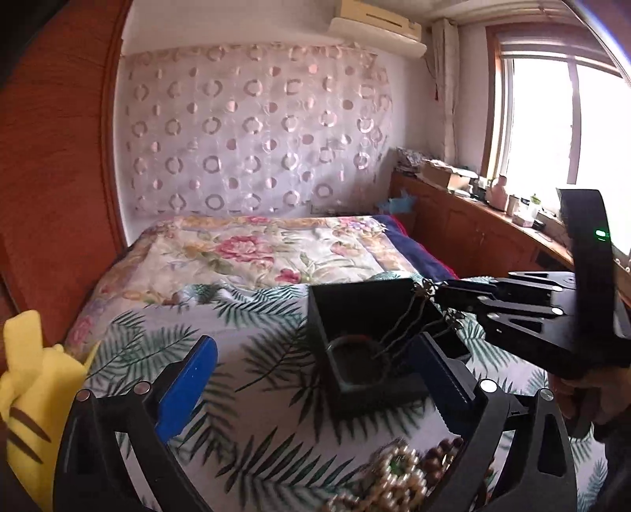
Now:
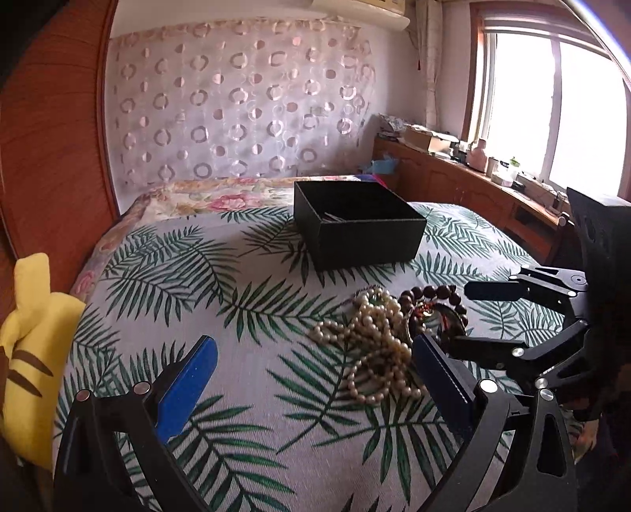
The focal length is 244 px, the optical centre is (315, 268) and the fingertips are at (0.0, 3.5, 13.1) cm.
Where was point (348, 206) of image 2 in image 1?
[367, 314]
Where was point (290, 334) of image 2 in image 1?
[299, 508]
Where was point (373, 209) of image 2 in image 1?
[395, 313]
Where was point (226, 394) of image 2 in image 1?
out of view
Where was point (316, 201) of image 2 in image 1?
[332, 316]
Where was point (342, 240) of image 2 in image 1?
[366, 398]
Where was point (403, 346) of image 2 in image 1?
out of view
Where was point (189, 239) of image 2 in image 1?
[179, 349]
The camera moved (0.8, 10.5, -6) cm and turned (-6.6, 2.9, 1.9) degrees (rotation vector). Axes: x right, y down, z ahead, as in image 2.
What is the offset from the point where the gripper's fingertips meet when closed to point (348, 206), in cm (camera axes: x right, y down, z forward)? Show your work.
Match in image 1: (367, 314)
Lens distortion: small
Corrected for the turn = (367, 314) rotated by (6.6, -2.9, -1.9) degrees = (355, 284)
Parallax in y = 284 - 206 = 78 px
Pixels from centre = 284 - 268 = 16 px
Depth = (focal length × move down - pixels from centre × move ahead) / parallax = (244 × 10.5 - 16 × (-6)) / 78 = (2562 - (-96)) / 78 = 2658 / 78 = 34.1 cm
Right of the camera ≈ 4.7 cm
Down from the camera ≈ -8.9 cm
From the fingertips = (right, down, depth) - fingertips = (4.7, -8.9, 34.1) - (0.0, 3.5, 13.1) = (4.7, -12.4, 21.0) cm
Between the fingers? no
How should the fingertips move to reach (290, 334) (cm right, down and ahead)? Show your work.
Match in image 1: (299, 508)
Lens distortion: too large to triangulate
Depth ≈ 18.6 cm
Right of the camera ≈ -2.0 cm
Down from the camera ≈ 5.2 cm
From the fingertips = (right, down, depth) - fingertips = (-2.0, 5.2, 18.6) - (0.0, 3.5, 13.1) = (-2.0, 1.7, 5.5) cm
Between the fingers? no
